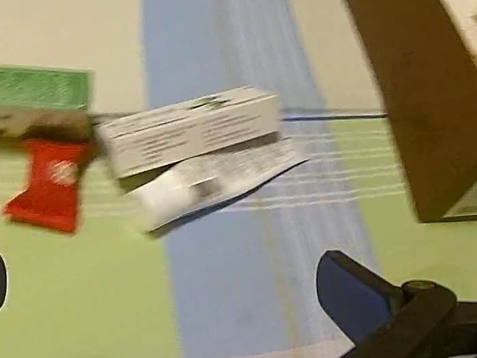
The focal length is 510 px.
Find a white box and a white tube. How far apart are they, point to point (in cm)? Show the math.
White box: pixel (161, 137), depth ≈ 32.9 cm
White tube: pixel (207, 181), depth ≈ 33.3 cm
Offset across the image ≈ 4.1 cm
Depth offset = 33.3 - 32.9 = 0.4 cm
Distance = √(offset across the image² + depth offset²) = √(4.1² + 0.4²) = 4.1 cm
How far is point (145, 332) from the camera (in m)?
0.285
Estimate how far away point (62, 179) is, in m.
0.319
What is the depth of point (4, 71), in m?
0.318
